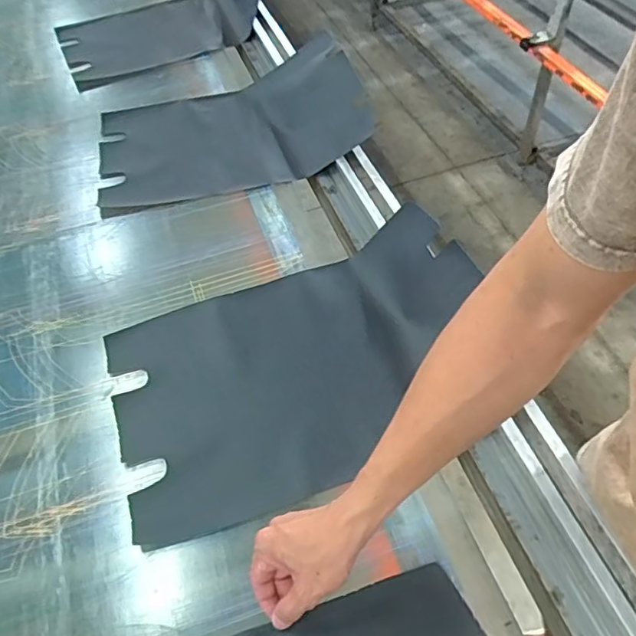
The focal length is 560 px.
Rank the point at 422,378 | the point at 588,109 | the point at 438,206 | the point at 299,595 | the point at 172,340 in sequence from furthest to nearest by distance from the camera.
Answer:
the point at 588,109 → the point at 438,206 → the point at 172,340 → the point at 299,595 → the point at 422,378

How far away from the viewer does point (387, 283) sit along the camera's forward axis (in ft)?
2.493

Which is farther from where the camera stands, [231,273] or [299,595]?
[231,273]

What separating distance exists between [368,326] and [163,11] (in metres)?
1.163

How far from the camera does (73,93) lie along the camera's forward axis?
1212mm

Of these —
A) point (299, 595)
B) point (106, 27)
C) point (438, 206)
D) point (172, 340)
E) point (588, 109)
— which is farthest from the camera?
point (588, 109)

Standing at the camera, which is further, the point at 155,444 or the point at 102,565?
the point at 155,444

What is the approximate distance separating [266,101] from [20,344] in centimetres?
63.0

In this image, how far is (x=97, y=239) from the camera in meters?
0.893

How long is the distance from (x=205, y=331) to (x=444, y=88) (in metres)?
2.200

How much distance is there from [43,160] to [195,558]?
2.643 ft

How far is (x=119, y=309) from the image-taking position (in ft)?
2.582

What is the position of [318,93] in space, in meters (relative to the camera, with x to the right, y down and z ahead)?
(0.001, -0.405, 1.009)

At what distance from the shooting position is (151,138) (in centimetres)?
105.9

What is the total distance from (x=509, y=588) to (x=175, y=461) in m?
0.903

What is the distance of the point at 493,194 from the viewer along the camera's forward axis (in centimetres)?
208.0

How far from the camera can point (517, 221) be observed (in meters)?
1.953

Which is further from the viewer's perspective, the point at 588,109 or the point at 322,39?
the point at 588,109

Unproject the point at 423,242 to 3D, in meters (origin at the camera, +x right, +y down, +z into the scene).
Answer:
(0.137, -0.098, 0.731)

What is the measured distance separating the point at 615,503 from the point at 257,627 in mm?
334

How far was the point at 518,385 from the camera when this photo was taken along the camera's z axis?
41.5 centimetres

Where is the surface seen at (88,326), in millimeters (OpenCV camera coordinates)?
(-317, 12, 773)

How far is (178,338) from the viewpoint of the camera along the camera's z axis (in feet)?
2.463
